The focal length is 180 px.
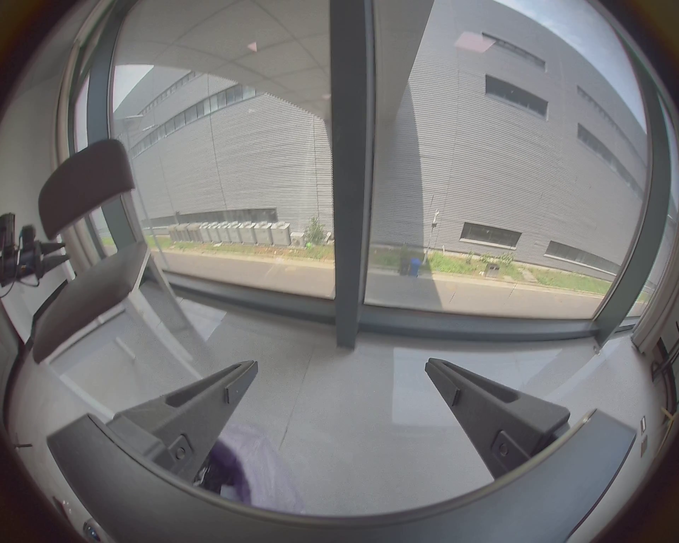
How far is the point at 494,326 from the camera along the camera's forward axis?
1.825 feet

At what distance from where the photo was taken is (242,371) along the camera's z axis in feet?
0.243

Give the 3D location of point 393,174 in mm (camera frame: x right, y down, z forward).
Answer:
(137, -248, 420)

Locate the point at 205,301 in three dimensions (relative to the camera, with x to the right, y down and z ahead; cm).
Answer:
(-67.0, 14.7, 79.5)

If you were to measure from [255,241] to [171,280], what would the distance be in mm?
719

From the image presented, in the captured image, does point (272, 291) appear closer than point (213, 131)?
No

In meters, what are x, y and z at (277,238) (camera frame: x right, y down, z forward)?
(-0.213, -0.117, 0.609)

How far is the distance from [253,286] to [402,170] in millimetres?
731

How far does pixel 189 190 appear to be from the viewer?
0.561 metres

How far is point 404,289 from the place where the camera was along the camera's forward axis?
0.614 m

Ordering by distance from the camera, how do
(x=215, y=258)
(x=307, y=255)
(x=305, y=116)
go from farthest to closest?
(x=215, y=258)
(x=307, y=255)
(x=305, y=116)

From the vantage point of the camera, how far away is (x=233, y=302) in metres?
0.760

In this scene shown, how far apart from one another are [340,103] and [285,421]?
2.401 feet

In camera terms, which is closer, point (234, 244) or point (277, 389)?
point (277, 389)

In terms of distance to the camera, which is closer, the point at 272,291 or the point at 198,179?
the point at 198,179

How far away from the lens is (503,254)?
18.05 inches

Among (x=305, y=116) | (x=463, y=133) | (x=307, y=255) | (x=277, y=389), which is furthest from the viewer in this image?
(x=307, y=255)

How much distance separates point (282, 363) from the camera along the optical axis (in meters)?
0.563

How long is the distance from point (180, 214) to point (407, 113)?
3.027 ft

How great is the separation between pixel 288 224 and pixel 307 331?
0.395 meters

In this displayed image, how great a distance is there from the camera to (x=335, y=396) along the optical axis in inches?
18.75

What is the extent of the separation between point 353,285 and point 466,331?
47.6cm

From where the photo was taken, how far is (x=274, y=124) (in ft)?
1.309
